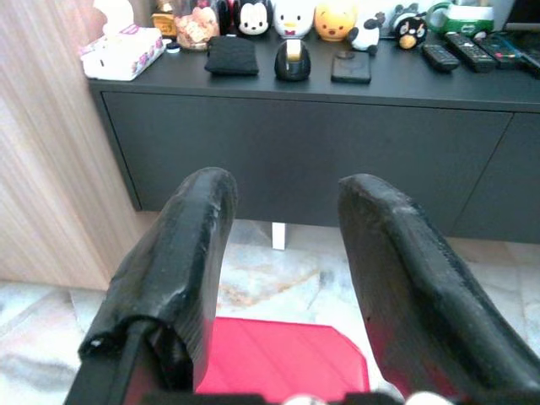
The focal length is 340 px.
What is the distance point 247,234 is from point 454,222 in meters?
0.620

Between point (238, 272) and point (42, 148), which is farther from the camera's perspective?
point (238, 272)

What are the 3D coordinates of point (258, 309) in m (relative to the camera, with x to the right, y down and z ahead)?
(-0.024, 0.304, 0.937)

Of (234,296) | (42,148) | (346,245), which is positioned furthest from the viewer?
(234,296)

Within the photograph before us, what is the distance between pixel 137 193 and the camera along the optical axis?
2.814ft

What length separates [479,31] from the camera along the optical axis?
84.0cm

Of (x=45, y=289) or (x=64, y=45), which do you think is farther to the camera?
(x=45, y=289)

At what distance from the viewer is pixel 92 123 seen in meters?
0.702

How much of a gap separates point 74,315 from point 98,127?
536 mm

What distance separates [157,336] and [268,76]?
691 mm

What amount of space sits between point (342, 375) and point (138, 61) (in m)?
0.652

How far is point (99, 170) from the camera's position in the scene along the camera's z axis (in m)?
0.737

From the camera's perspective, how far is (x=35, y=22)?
21.44 inches

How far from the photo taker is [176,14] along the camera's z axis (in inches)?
31.46

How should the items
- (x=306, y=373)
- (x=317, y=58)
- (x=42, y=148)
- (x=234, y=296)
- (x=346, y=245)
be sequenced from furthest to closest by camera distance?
(x=234, y=296) > (x=317, y=58) > (x=42, y=148) > (x=306, y=373) > (x=346, y=245)

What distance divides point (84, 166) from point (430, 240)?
748 mm

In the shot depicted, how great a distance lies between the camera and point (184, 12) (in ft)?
2.602

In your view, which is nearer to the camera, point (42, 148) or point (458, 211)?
point (42, 148)

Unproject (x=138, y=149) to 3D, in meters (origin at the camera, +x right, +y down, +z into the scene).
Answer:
(-0.289, -0.110, 0.766)

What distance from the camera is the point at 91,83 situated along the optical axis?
66.8 centimetres

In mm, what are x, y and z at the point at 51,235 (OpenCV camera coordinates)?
(-467, 80, 739)

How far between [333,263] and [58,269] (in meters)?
0.749

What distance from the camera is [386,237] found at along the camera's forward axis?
6.6 centimetres
